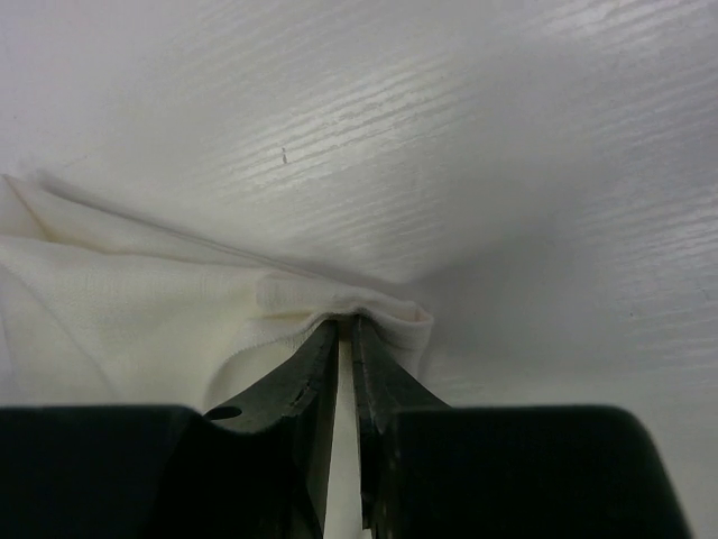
### Depth estimate for the spot at column 323, row 253, please.
14.9 cm

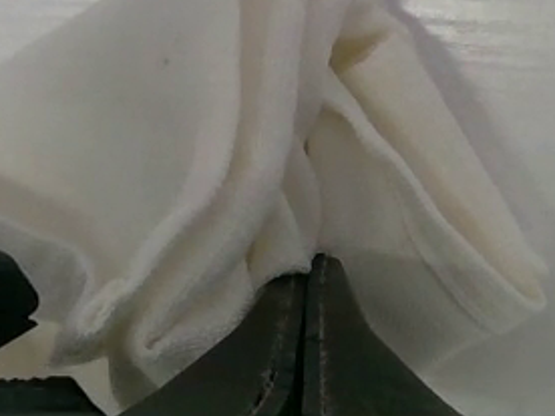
### Depth estimate for the spot at column 179, row 314, please.
13.1 cm

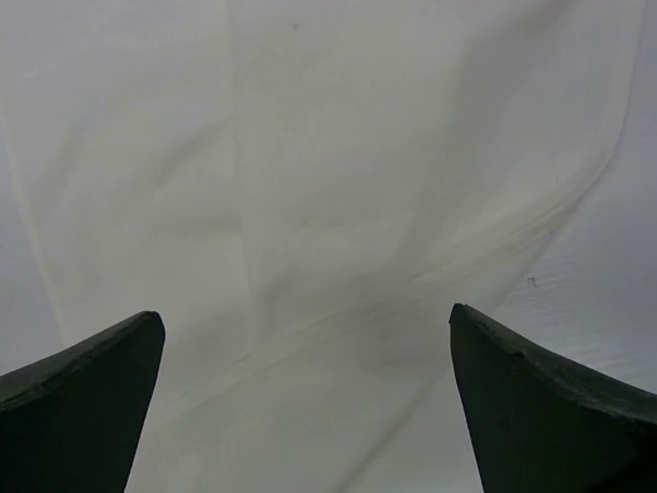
### Depth estimate for the spot at column 557, row 403, please.
8.3 cm

